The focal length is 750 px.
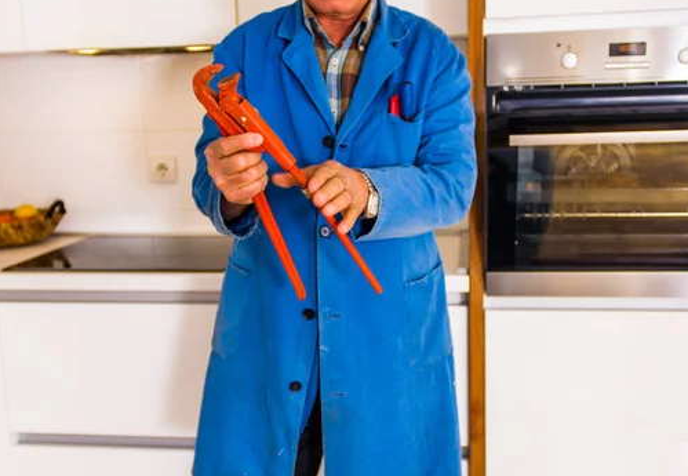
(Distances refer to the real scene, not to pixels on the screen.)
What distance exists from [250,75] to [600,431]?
93 centimetres

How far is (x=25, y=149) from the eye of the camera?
6.31 feet

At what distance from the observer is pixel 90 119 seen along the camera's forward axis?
74.4 inches

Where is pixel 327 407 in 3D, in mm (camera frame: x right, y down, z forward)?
(-24, 250, 1104)

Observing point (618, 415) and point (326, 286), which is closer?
point (326, 286)

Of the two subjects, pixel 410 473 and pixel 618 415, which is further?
pixel 618 415

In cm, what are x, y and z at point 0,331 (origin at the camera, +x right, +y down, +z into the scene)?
(-70, 19, 153)

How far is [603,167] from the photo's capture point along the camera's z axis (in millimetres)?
1380

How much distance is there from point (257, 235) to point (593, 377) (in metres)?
0.71

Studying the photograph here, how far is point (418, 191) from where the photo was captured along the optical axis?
1001mm

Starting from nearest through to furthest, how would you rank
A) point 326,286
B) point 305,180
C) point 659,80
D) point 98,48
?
point 305,180, point 326,286, point 659,80, point 98,48

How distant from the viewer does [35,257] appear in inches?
65.0

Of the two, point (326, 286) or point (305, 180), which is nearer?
point (305, 180)

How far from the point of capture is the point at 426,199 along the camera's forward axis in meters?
1.01

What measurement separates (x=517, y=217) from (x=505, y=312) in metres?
0.18

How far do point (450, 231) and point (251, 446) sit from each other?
0.83 m

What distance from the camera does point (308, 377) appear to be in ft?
3.62

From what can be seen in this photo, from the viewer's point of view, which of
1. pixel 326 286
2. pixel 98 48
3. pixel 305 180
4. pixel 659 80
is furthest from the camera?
pixel 98 48

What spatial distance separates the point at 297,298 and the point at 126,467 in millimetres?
717

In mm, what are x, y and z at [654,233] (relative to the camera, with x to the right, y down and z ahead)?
(579, -8, 1399)

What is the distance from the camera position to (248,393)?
1.15 m

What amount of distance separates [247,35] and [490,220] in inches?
22.4

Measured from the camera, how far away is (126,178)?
190 cm
